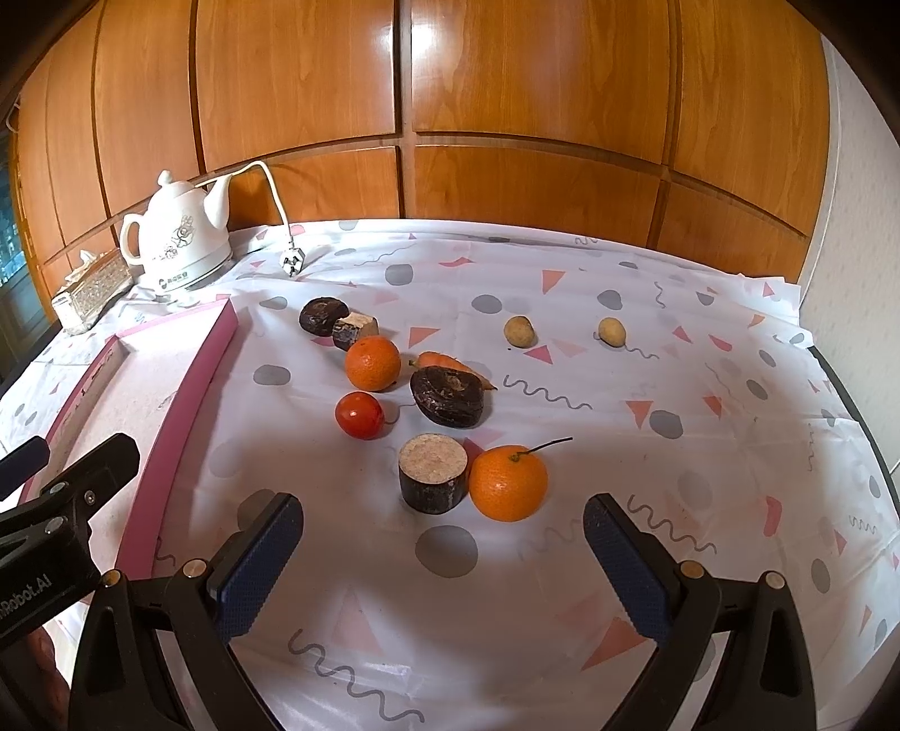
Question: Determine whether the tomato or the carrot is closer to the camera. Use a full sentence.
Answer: Looking at the tomato and the carrot, the camera sits closer to the tomato.

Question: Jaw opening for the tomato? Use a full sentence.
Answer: The estimated width of the tomato is 30 millimetres.

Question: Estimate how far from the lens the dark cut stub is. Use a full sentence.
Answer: The camera sees the dark cut stub at a depth of 164 millimetres.

